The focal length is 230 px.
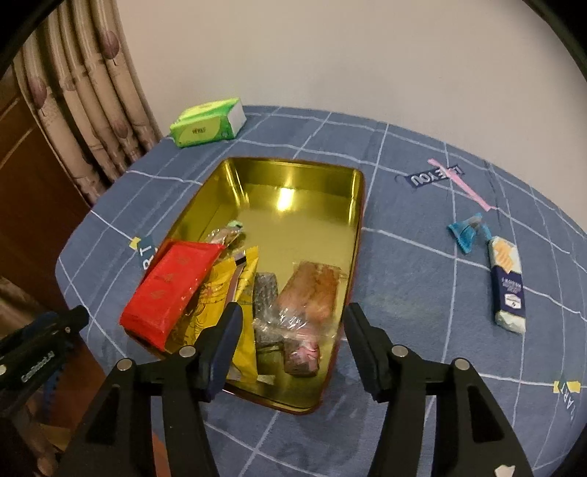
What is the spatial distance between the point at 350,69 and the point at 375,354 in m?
0.48

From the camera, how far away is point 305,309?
0.16 metres

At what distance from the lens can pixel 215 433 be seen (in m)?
0.14

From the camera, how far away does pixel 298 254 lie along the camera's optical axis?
0.23m

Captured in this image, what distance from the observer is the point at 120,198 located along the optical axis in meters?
0.34

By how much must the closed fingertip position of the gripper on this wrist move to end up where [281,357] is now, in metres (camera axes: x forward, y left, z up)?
(0.044, 0.010, -0.054)

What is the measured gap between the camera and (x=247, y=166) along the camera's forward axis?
0.27 m

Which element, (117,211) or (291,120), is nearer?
(117,211)

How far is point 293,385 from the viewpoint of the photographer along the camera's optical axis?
0.16 meters

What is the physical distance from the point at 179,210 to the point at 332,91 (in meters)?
0.39

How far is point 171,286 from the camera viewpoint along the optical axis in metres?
0.16

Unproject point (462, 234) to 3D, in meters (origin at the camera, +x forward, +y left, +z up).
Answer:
(0.216, -0.206, 0.018)

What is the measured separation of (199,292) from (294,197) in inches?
6.45

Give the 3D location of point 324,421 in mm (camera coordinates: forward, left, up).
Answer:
(143, -26, -138)

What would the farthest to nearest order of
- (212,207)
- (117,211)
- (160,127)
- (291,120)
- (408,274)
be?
(160,127) > (291,120) > (117,211) > (212,207) > (408,274)

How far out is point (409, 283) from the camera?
204 mm

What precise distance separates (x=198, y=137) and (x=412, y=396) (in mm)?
478

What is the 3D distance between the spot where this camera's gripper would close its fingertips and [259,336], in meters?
0.04

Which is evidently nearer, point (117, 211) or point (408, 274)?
point (408, 274)

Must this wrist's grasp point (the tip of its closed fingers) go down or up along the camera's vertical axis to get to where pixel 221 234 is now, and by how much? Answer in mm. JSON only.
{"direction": "up", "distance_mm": 53}

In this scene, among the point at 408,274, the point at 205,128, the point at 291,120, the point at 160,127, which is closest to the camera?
the point at 408,274

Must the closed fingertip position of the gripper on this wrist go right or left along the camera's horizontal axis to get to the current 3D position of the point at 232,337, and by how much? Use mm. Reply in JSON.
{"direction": "left", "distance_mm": 27}

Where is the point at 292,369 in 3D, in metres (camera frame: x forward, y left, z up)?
(0.145, 0.000, -0.085)

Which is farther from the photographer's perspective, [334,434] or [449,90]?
[449,90]

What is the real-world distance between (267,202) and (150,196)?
0.21 metres

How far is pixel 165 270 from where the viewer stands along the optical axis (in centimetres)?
17.8

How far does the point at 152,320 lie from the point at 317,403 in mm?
131
